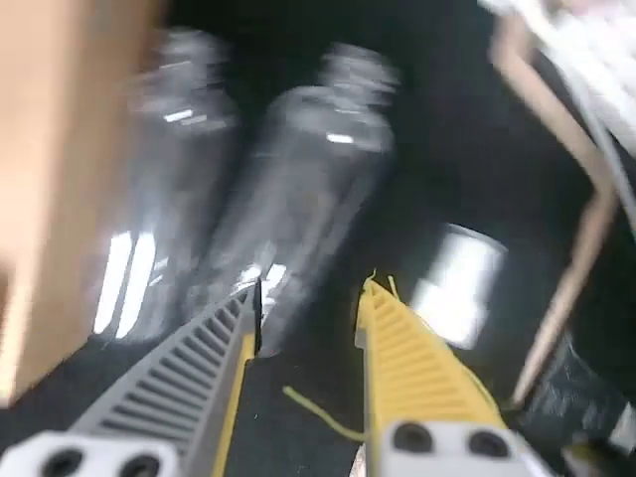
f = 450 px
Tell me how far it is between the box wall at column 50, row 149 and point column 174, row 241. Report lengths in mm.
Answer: About 64 millimetres, straight-line.
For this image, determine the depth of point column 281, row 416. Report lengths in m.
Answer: Roughly 0.207 metres.
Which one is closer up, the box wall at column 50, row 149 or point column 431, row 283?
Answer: The box wall at column 50, row 149.
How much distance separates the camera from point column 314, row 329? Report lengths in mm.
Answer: It's 199 millimetres away.
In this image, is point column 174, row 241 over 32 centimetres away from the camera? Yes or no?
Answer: no
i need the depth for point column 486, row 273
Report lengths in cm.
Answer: Around 18.7 centimetres.
